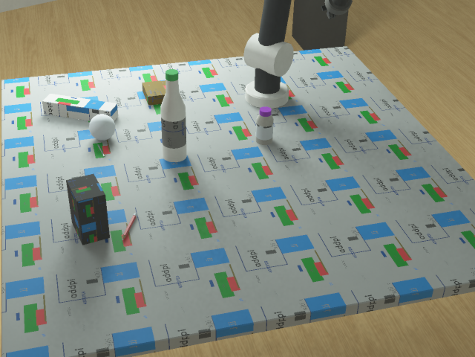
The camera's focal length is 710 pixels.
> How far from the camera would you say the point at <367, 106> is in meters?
2.02 m
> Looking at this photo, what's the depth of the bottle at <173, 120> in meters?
1.70 m
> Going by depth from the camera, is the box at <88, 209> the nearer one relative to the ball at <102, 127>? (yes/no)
yes
